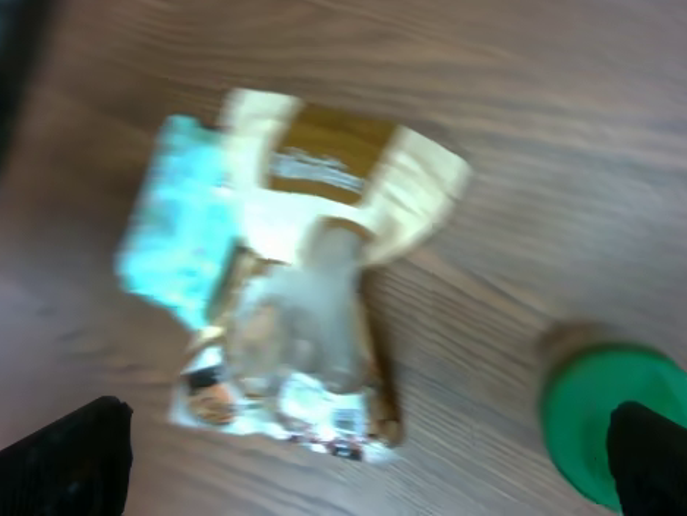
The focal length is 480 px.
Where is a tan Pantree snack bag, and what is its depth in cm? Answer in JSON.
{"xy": [347, 185], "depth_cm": 25.5}
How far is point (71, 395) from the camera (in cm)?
37.6
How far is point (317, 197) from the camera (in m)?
0.256
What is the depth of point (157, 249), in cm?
31.4
